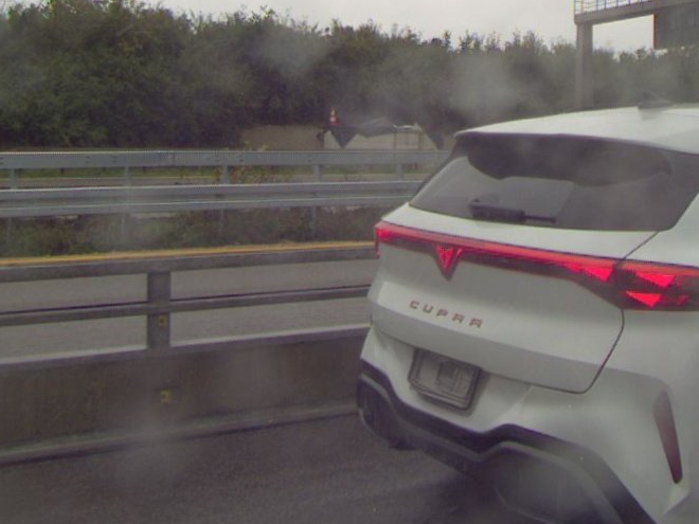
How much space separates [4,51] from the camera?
1462 inches

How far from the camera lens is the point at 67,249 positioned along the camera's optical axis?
12319 mm

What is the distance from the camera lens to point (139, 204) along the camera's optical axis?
1259cm

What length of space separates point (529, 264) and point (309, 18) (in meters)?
49.8

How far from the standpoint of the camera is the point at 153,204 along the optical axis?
12709mm

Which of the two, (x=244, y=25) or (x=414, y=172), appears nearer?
(x=414, y=172)

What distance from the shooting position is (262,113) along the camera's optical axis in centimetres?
4321

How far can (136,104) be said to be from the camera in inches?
1484

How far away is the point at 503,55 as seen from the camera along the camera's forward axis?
4959cm

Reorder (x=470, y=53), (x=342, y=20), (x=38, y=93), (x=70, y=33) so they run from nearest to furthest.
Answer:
(x=38, y=93)
(x=70, y=33)
(x=470, y=53)
(x=342, y=20)

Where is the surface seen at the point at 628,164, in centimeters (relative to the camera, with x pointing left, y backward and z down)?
(-80, -297, -27)

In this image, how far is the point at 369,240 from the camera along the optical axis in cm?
280

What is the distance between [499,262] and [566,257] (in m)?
0.21

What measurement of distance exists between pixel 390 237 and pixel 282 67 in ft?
136

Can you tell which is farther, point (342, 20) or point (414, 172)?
point (342, 20)

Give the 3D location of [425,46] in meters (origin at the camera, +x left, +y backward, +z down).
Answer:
(-3.45, -47.15, -9.54)

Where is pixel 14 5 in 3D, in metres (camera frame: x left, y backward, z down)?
(12.08, -36.81, -8.84)

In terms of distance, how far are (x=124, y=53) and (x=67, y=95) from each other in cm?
274

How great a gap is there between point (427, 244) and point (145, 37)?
39241mm

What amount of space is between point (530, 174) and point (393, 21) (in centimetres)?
5100

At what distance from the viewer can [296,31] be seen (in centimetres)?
4307

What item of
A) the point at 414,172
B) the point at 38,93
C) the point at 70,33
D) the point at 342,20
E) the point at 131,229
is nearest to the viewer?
the point at 414,172

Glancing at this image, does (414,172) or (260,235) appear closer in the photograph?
(414,172)
